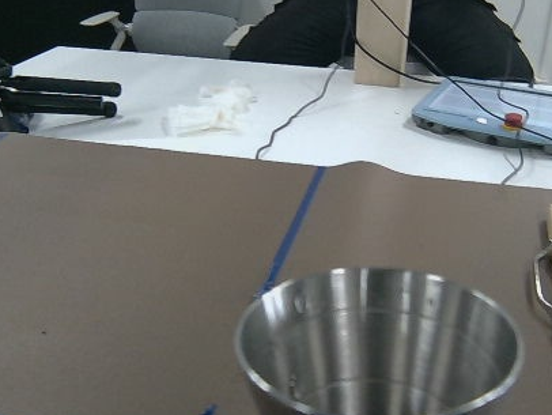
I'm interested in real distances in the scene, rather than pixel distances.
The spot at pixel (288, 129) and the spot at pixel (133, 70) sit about 46.4 centimeters from each other.
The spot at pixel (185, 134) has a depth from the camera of 105.5 centimeters.
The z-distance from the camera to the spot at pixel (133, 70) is 135.9 centimeters.
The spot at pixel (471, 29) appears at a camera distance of 140.7 centimeters.
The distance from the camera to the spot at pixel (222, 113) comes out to 109.6 centimeters.
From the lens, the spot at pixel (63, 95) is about 106.2 centimeters away.
